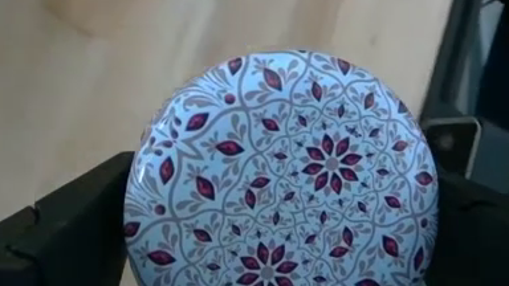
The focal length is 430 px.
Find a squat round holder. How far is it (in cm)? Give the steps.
Position in the image: (281, 190)
Edge pixels: (126, 190), (438, 190)
Size in the image = 438 - 126 = 312 px
Physical size ≈ 6.2 cm
Distance = focal length · physical size / size in the image = 430 · 6.2 / 312 = 8.5 cm
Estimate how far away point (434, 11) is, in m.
0.285
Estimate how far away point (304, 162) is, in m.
0.081
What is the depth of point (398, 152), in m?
0.083
